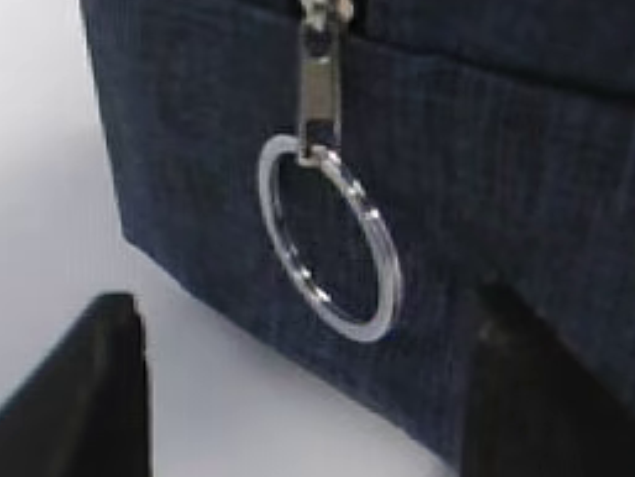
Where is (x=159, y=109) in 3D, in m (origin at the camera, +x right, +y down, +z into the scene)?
(-0.023, -0.019, 0.179)

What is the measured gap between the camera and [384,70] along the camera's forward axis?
0.486 feet

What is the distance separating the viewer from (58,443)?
0.294 feet

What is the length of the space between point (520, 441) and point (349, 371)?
0.104m

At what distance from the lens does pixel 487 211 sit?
15.6 centimetres

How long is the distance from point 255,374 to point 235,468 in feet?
0.063

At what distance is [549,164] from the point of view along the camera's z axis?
146 millimetres

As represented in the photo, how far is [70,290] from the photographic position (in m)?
0.243

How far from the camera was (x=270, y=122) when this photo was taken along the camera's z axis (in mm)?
164

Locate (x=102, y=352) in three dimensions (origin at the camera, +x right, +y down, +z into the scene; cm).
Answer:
(-1.8, 0.9, 10.2)

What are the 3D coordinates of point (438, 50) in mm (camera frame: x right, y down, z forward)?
(14, -22, 143)

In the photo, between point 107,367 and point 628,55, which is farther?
point 628,55

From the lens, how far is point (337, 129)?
0.513ft

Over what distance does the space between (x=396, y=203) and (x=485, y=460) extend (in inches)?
2.43

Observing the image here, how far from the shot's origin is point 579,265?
155 millimetres

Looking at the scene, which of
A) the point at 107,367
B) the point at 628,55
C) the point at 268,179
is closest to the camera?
the point at 107,367

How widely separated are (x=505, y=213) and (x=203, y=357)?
88mm

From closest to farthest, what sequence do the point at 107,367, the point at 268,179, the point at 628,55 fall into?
the point at 107,367 → the point at 628,55 → the point at 268,179

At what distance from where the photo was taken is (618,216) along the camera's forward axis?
147 millimetres

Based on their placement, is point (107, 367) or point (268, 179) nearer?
point (107, 367)

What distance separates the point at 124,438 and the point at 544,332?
38 mm

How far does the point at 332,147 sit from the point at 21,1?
0.628 feet
